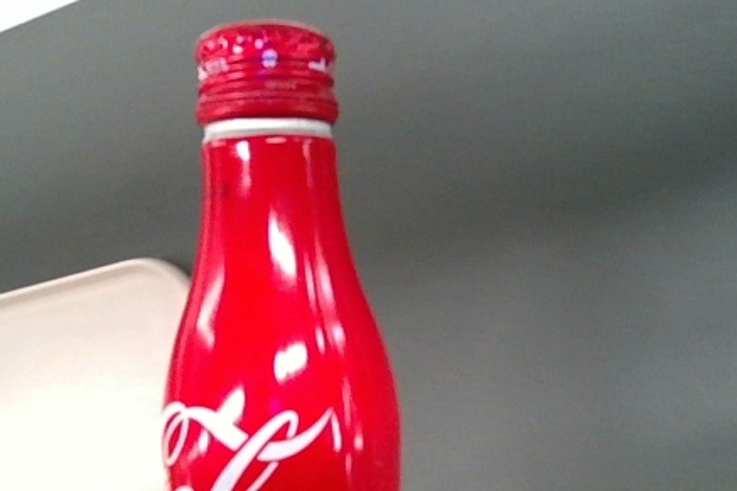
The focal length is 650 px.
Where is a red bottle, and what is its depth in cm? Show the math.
Position in the image: (279, 420)
Edges: (167, 383), (392, 383)
Apparent size = 392 - 167 = 225 px
True size ≈ 4.3 cm
Depth = focal length · true size / apparent size = 650 · 4.3 / 225 = 12.4 cm
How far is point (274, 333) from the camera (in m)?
0.116
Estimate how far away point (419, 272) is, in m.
0.348
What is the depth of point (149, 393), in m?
0.368
